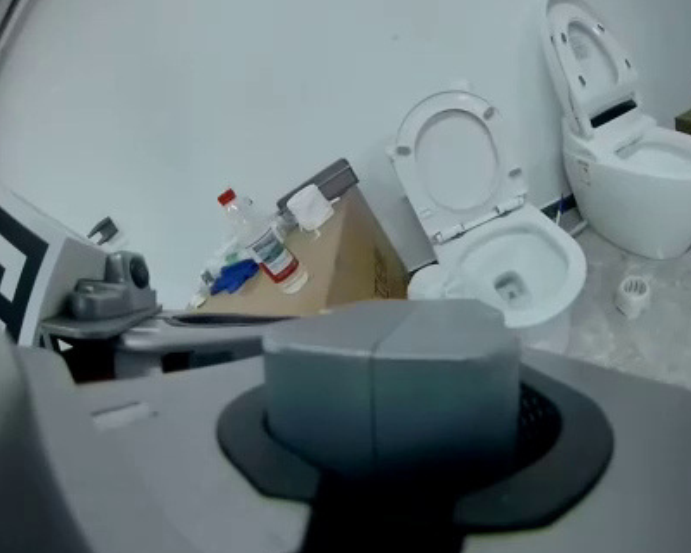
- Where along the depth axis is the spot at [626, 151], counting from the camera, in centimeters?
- 51.9 centimeters
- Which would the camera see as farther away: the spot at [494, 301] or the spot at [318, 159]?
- the spot at [318, 159]
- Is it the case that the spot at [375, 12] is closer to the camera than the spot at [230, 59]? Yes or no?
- yes
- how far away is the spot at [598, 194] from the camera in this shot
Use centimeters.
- 63.0 centimeters
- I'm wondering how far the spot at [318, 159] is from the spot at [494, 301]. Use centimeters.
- 79.0 centimeters
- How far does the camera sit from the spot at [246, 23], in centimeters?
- 64.9 centimeters
